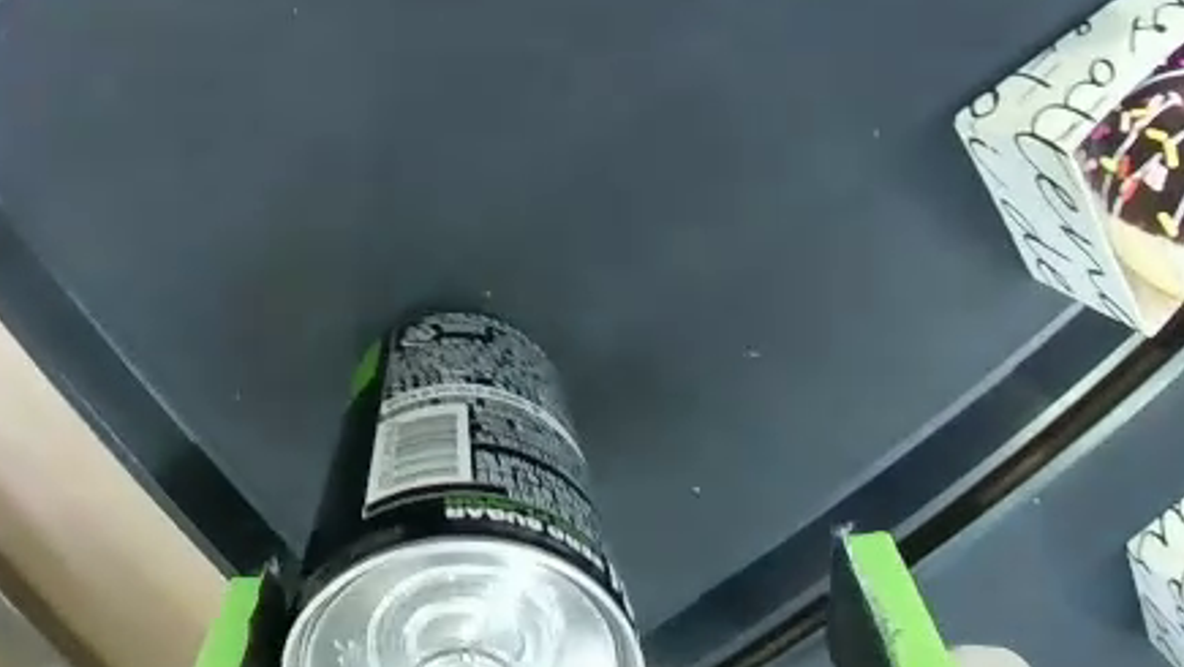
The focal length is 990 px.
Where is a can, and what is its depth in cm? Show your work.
Position in the image: (461, 600)
Opposite edges: (295, 607), (599, 531)
Size in pixels = sqrt((599 - 295)^2 + (607 - 531)^2) = 313 px
Physical size ≈ 4.2 cm
Depth = focal length * physical size / size in pixels = 990 * 4.2 / 313 = 13.3 cm
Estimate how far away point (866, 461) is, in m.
0.248
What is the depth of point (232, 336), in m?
0.237
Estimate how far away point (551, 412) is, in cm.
17.3
